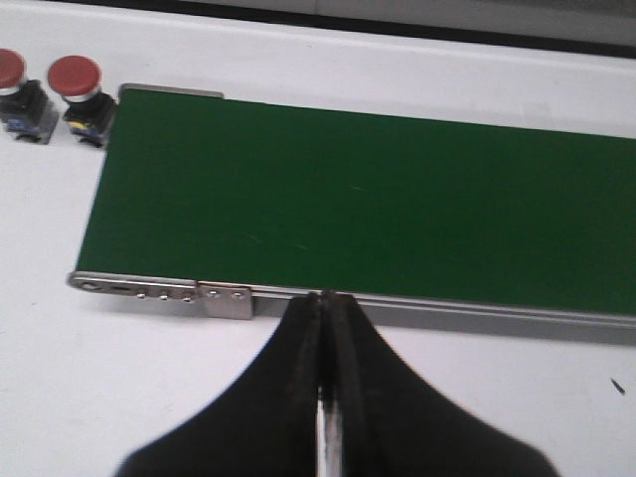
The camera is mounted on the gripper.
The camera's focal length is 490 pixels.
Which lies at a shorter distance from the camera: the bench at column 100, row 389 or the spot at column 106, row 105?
The bench at column 100, row 389
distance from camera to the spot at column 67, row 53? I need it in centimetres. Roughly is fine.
47 cm
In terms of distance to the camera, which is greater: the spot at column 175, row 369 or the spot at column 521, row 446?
The spot at column 175, row 369
